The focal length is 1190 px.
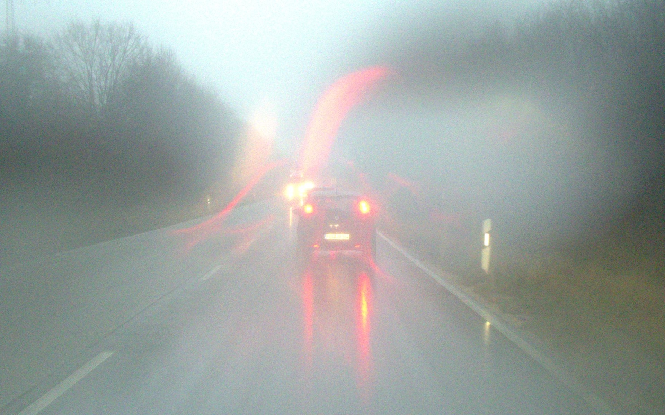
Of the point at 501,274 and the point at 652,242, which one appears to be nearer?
the point at 501,274

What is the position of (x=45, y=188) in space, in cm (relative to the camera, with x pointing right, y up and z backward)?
(-972, 51, -4046)

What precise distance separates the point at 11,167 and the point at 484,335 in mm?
21498

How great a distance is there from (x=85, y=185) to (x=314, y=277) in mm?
27109

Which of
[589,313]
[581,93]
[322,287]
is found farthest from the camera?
[581,93]

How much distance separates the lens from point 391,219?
23914 mm

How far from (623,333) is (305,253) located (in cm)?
1218

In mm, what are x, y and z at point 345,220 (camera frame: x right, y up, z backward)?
(305, -346, -23758)

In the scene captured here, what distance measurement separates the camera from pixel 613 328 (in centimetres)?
1222

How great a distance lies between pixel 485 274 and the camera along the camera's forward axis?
1903 centimetres

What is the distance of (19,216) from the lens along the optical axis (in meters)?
37.2

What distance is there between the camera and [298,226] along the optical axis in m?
23.7

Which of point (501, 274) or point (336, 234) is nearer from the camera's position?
point (501, 274)

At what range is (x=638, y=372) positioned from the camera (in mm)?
9420

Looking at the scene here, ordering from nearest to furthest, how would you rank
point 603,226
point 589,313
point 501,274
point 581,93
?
point 589,313
point 501,274
point 603,226
point 581,93

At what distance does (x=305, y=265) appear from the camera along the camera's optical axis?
77.6 ft

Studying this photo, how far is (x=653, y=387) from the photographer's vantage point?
878 cm

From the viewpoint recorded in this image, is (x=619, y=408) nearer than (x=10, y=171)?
Yes

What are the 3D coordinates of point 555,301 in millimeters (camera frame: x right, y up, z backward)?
(2864, -1238, -15125)

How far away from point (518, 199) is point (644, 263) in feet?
27.4

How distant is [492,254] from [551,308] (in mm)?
4237

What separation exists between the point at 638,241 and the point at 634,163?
408 cm

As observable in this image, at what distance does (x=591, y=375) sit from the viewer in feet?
32.1
